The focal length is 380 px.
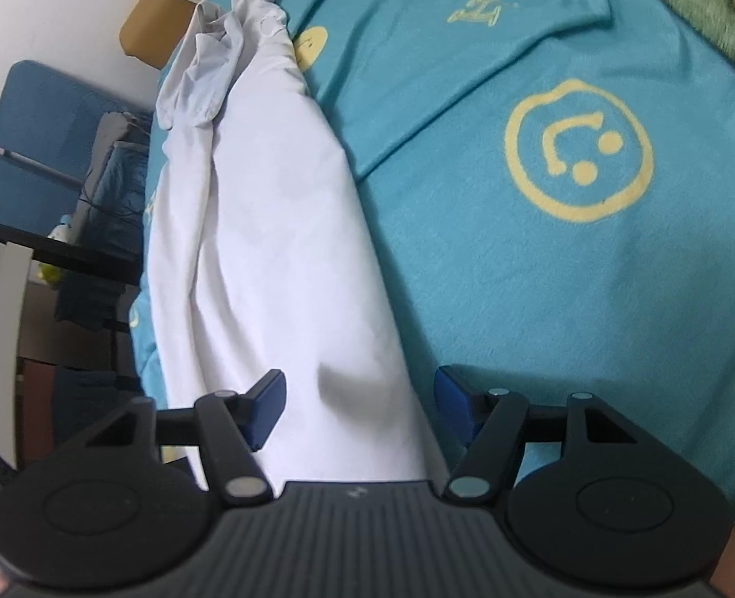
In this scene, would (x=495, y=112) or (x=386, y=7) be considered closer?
(x=495, y=112)

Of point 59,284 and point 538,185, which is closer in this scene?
point 538,185

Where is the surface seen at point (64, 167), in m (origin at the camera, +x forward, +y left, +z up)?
(1.045, 1.145, 0.486)

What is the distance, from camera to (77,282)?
3.372 feet

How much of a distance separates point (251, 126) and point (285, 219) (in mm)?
119

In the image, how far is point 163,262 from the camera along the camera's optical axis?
313 mm

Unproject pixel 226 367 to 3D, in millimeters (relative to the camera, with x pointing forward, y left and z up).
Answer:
(214, 83, -41)

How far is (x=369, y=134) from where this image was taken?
0.708 ft

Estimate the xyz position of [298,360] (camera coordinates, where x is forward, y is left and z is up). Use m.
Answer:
(0.184, 0.034, -0.030)

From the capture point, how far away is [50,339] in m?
1.190

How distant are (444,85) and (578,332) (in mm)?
153

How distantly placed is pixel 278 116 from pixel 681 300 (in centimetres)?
26.5

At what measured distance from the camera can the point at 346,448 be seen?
157 millimetres

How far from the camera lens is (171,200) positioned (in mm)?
344

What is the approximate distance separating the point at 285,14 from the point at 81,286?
1170 millimetres

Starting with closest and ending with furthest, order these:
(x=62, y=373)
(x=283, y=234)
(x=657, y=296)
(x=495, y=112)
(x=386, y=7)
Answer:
(x=657, y=296) → (x=495, y=112) → (x=283, y=234) → (x=386, y=7) → (x=62, y=373)

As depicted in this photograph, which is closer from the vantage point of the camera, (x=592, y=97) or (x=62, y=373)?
(x=592, y=97)

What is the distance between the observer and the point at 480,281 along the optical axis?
0.163 meters

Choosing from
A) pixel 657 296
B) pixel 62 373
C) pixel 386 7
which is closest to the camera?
pixel 657 296

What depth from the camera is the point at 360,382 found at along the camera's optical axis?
6.36 inches

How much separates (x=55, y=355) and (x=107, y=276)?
80.1 centimetres

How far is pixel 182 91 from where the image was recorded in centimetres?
37.6

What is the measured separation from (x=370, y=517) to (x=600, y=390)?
4.49 inches
